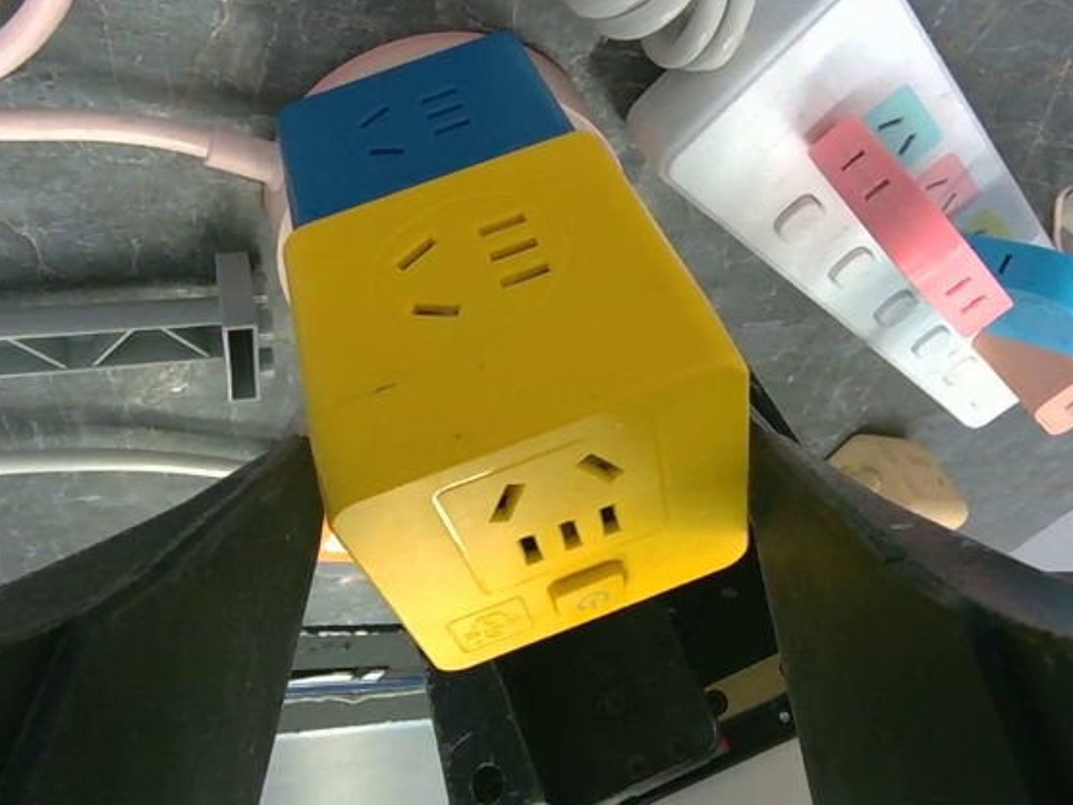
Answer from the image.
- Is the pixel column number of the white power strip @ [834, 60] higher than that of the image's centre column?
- yes
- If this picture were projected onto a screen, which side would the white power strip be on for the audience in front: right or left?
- right
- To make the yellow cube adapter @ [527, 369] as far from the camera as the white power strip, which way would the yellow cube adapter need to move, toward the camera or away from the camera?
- away from the camera
